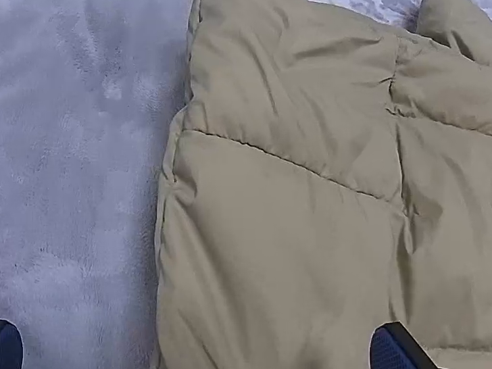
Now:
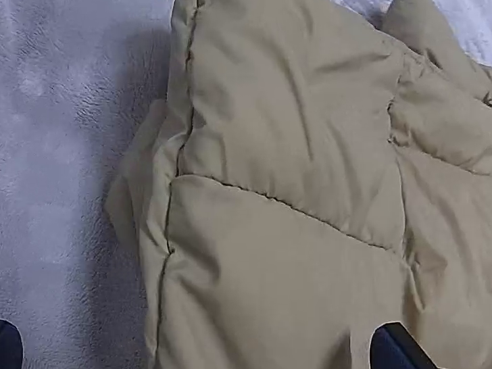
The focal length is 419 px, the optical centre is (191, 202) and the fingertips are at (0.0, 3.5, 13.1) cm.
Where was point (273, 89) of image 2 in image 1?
[244, 69]
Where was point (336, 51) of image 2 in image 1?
[315, 39]
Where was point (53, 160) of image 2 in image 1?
[128, 141]
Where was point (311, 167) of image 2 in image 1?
[276, 121]
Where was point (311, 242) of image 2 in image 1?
[281, 179]
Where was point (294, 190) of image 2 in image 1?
[263, 138]
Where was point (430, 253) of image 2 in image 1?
[426, 202]
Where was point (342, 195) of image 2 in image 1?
[317, 145]
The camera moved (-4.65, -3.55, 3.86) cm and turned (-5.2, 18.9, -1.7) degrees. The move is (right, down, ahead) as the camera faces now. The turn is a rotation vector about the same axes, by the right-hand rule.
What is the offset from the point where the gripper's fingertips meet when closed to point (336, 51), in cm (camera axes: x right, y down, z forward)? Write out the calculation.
Match in image 1: (315, 39)
Lens distortion: large, but it has little effect on this depth
Without the rotation = (315, 39) rotated by (5.2, -18.9, 1.7) degrees = (181, 3)
Parallax in x = 181 − 336 = -155 px
Pixels from centre = 181 − 191 = -10 px
Depth = (focal length × move right − pixels from centre × move ahead) / parallax = (419 × (-4.65) − (-10) × 3.86) / (-155) = (-1948.35 − (-38.6)) / (-155) = -1909.75 / (-155) = 12.3 cm
Right of the camera ≈ 4.7 cm
Down from the camera ≈ -4.9 cm
Offset = (right, down, depth) − fingertips = (4.7, -4.9, 12.3) − (0.0, 3.5, 13.1) = (4.7, -8.4, -0.8) cm
Is that point where the fingertips would close? no
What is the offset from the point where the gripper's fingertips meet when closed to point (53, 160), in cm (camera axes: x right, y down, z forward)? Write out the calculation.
Match in image 1: (128, 141)
Lens distortion: small
Without the rotation = (128, 141) rotated by (5.2, -18.9, 1.7) degrees = (-27, 87)
Parallax in x = -27 − 53 = -80 px
Pixels from centre = -27 − 191 = -218 px
Depth = (focal length × move right − pixels from centre × move ahead) / parallax = (419 × (-4.65) − (-218) × 3.86) / (-80) = (-1948.35 − (-841.48)) / (-80) = -1106.87 / (-80) = 13.8 cm
Right of the camera ≈ -4.8 cm
Down from the camera ≈ -1.5 cm
Offset = (right, down, depth) − fingertips = (-4.8, -1.5, 13.8) − (0.0, 3.5, 13.1) = (-4.8, -5.0, 0.7) cm
Is that point where the fingertips would close? no
